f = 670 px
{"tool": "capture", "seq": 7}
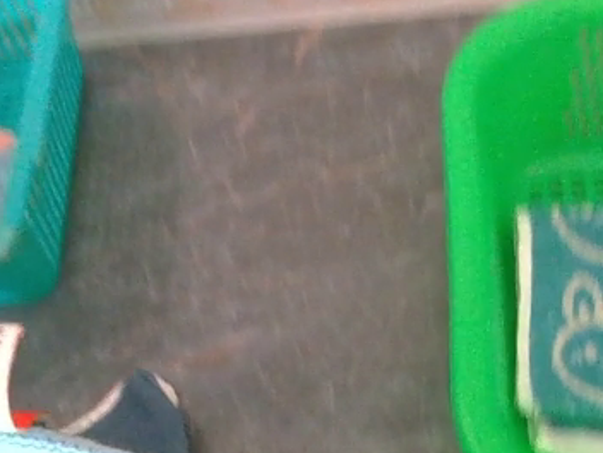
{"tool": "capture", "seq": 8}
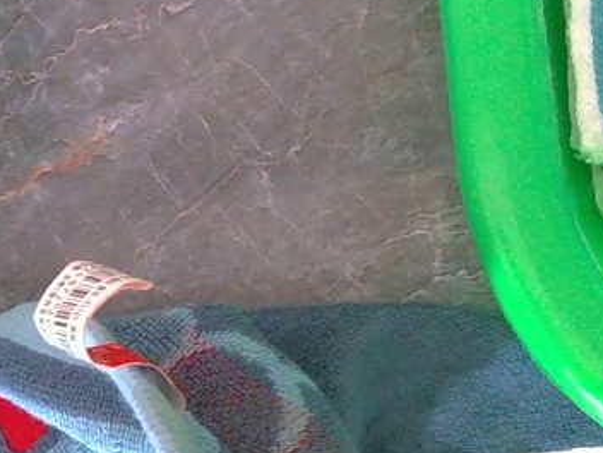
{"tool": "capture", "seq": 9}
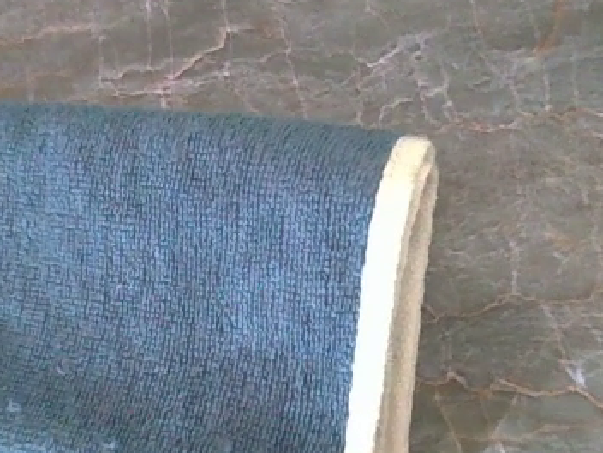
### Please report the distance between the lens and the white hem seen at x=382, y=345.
132 millimetres

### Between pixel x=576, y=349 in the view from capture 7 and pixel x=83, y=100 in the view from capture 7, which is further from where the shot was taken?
Pixel x=83, y=100 in the view from capture 7

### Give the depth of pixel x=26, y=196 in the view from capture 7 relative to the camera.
324 millimetres

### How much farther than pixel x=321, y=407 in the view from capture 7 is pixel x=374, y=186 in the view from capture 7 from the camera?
62 millimetres

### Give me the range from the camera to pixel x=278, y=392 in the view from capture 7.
364 millimetres

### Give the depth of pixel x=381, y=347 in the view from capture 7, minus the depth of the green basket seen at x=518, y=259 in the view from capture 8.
253 millimetres

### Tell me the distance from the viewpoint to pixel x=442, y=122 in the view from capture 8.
217 millimetres

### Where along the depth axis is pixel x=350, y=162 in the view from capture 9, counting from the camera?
141 millimetres

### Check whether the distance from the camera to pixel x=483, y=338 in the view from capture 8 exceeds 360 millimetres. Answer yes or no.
No

